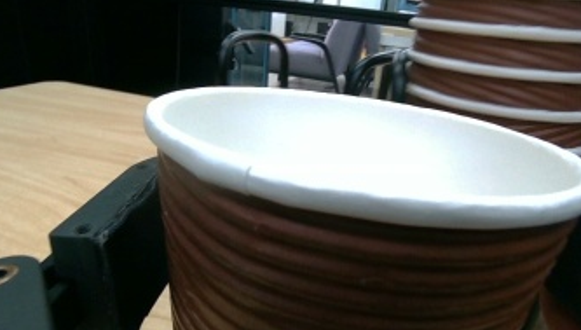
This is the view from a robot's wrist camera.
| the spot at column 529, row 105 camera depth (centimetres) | 13.0 |
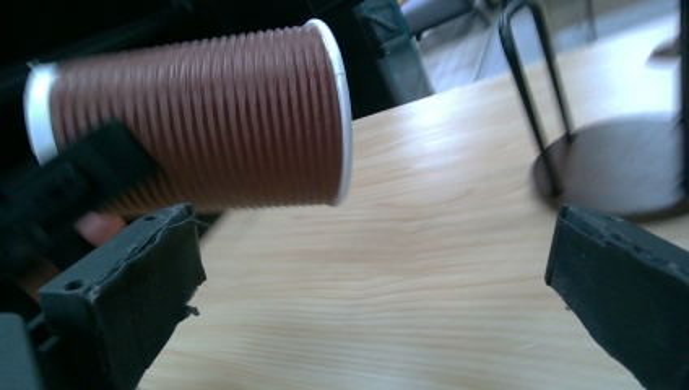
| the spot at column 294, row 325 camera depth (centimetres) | 28.3 |
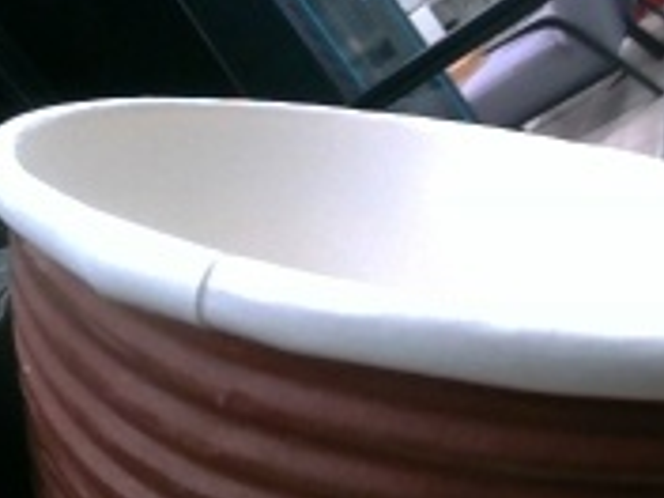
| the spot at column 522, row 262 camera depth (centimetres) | 12.4 |
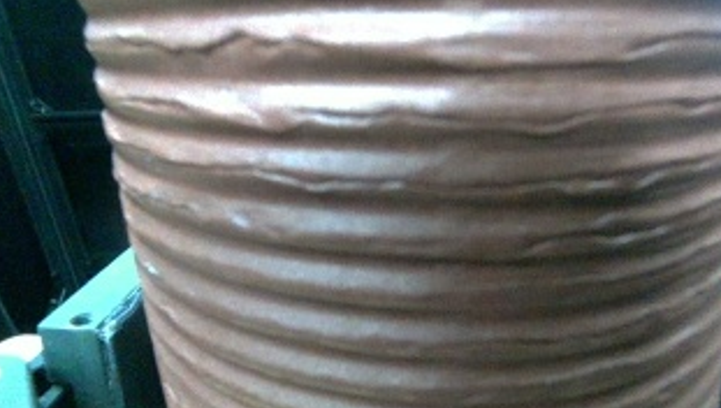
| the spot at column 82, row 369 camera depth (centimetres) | 6.5 |
